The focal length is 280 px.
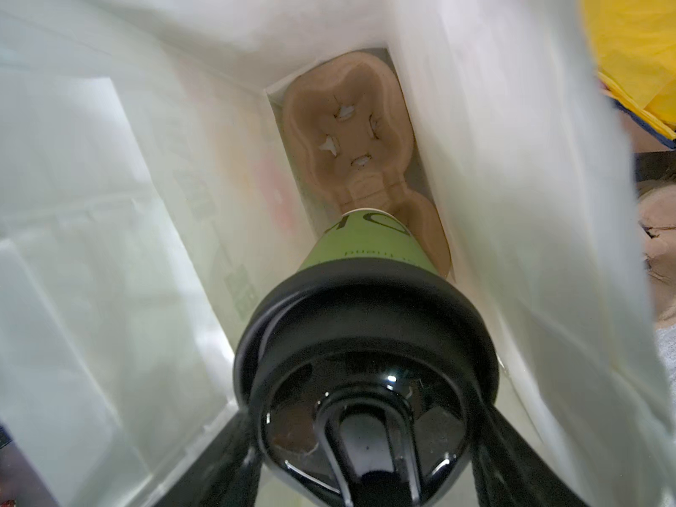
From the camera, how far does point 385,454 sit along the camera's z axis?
8.1 cm

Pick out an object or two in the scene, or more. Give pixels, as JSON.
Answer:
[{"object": "cup", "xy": [365, 246]}, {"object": "carrier", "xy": [344, 123]}]

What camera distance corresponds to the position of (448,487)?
0.273ft

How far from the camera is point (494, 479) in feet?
0.222

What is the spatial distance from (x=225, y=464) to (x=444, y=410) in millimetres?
56

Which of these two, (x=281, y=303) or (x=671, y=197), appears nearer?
(x=281, y=303)

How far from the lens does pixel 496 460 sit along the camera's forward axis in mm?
68

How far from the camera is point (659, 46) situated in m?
0.200

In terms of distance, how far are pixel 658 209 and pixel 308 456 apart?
324 millimetres

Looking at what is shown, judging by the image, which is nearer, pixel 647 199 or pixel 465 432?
pixel 465 432

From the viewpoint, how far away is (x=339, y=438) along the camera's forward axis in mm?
81

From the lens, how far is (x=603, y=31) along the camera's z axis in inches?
8.01

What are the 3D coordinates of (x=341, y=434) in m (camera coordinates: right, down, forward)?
(0.001, 0.047, 0.080)

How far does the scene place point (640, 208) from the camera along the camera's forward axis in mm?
217

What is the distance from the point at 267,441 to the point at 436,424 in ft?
0.154

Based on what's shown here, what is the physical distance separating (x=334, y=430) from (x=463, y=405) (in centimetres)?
3.6

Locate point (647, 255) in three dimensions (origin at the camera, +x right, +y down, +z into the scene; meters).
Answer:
(0.298, 0.002, 0.248)
